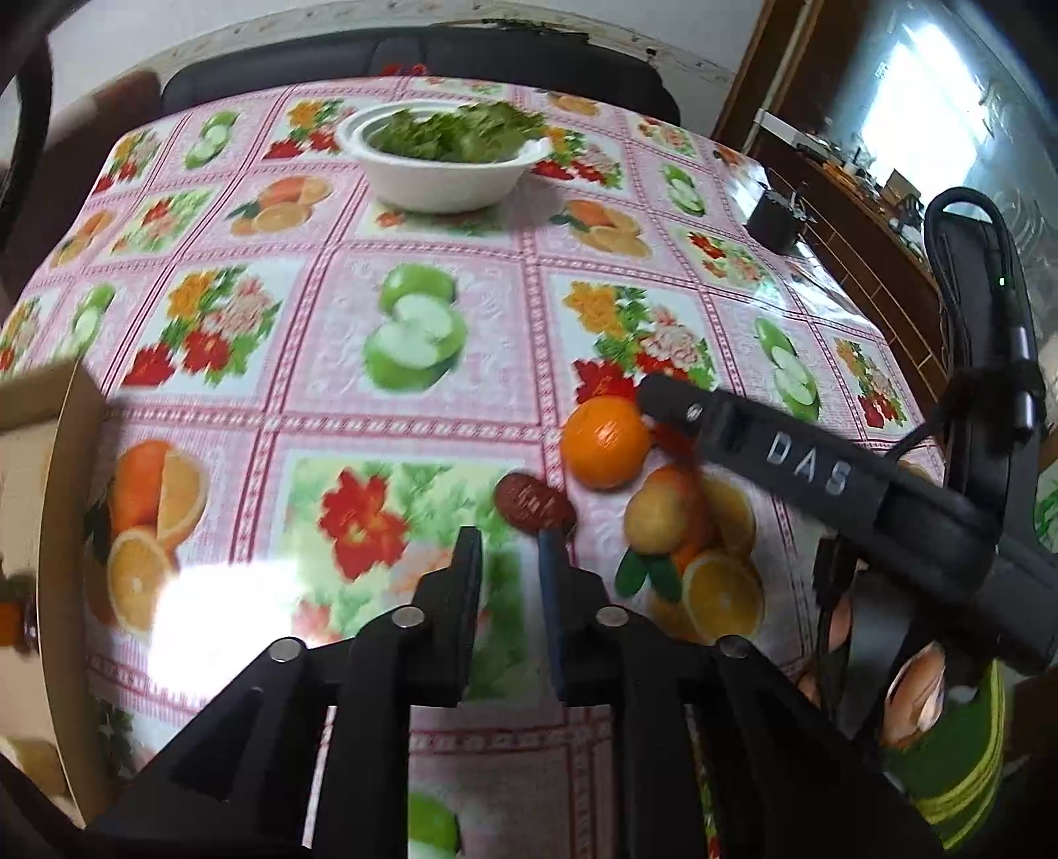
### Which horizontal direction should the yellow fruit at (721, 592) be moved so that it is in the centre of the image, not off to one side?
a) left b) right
a)

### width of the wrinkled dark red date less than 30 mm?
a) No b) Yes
b)

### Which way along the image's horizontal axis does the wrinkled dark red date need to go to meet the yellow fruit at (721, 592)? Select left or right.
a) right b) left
a)

